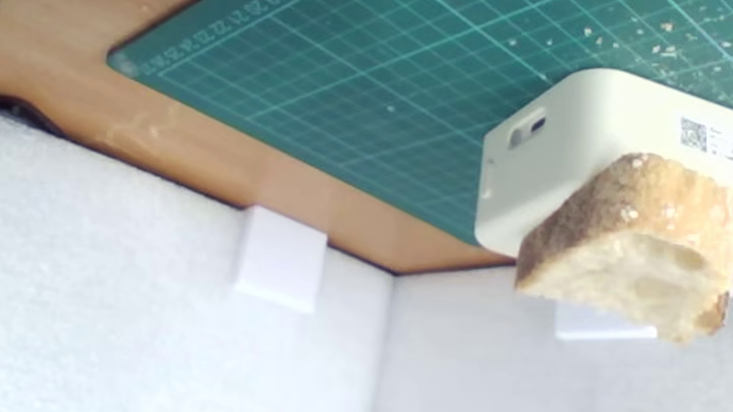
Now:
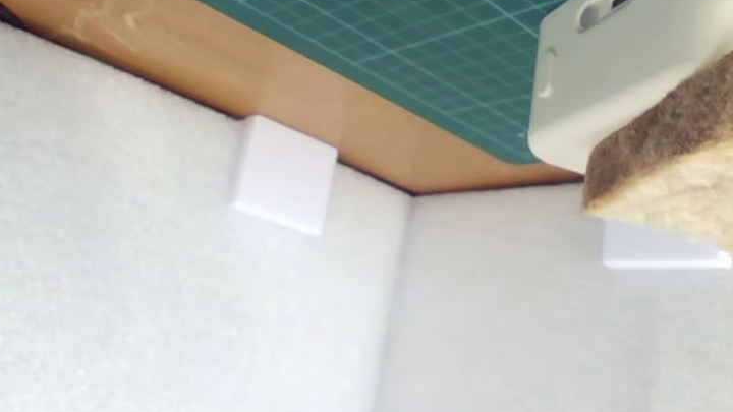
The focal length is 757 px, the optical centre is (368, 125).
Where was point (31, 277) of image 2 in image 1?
[65, 350]
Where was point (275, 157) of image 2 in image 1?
[272, 242]
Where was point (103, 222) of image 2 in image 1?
[126, 302]
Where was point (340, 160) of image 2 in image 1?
[330, 244]
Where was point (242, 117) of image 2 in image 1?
[244, 208]
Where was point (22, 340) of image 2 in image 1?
[57, 405]
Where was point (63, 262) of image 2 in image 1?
[92, 338]
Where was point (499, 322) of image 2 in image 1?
[470, 389]
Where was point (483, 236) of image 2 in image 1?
[456, 311]
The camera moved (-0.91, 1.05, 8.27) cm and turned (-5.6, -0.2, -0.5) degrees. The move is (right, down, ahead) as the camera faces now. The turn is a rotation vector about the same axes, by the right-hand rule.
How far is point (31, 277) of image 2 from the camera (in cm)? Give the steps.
Match in image 1: (65, 350)
Lens distortion: small
With the camera's turn undone = (65, 350) rotated by (5.6, 0.2, 0.5) degrees = (74, 269)
Parallax in x = 74 - 31 = 43 px
Pixels from centre = 74 - 368 = -294 px
Depth = (focal length * move right - pixels from centre * move ahead) / parallax = (757 * (-0.91) - (-294) * 8.27) / 43 = (-688.87 - (-2431.38)) / 43 = 1742.51 / 43 = 40.5 cm
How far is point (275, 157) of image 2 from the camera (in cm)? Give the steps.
Match in image 1: (272, 242)
Lens distortion: small
With the camera's turn undone = (272, 242) rotated by (5.6, 0.2, 0.5) degrees = (275, 166)
Parallax in y = 166 - 157 = 9 px, too small to triangulate
Depth by eye ≈ 50.0 cm
